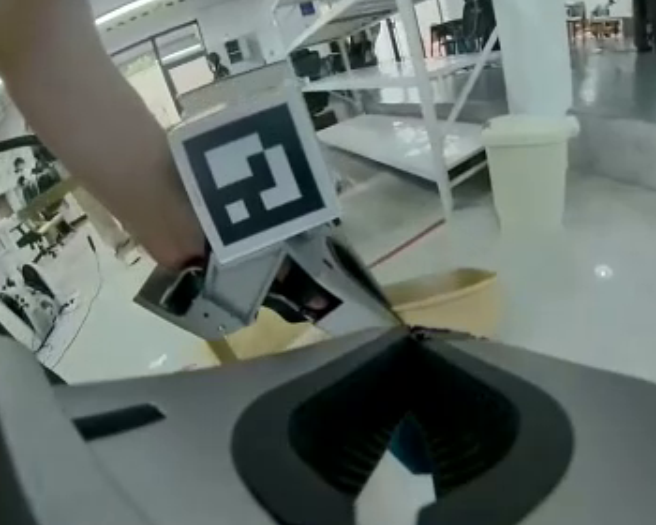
- distance from camera to pixel x=199, y=62: 445.3 cm
- distance pixel x=222, y=285 to the bin @ x=529, y=173: 93.2 cm
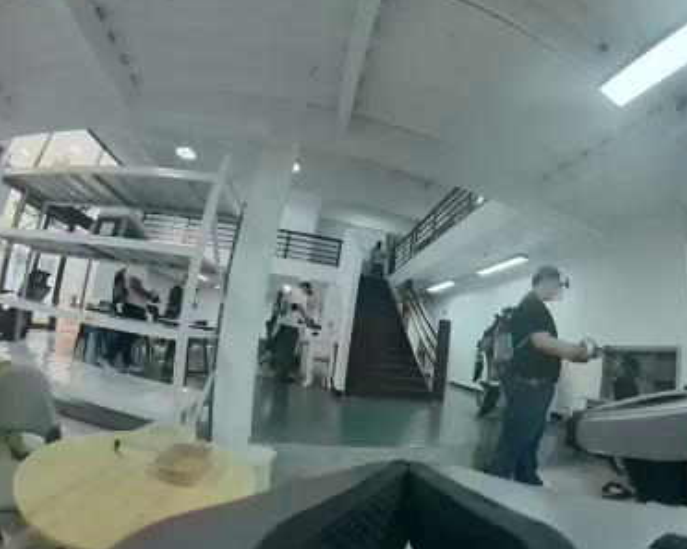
- distance from camera to pixel x=386, y=409: 309.2 cm
- distance the container @ x=181, y=461 to pixel x=388, y=433: 202.5 cm
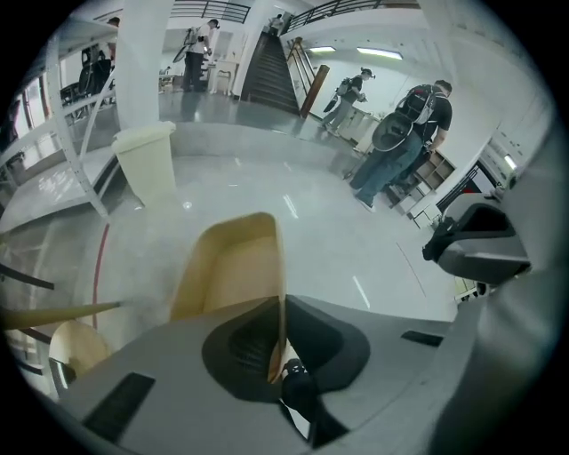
- distance from camera to pixel x=359, y=217: 128.2 cm
- distance pixel x=315, y=211 to pixel x=324, y=134: 169.8 cm
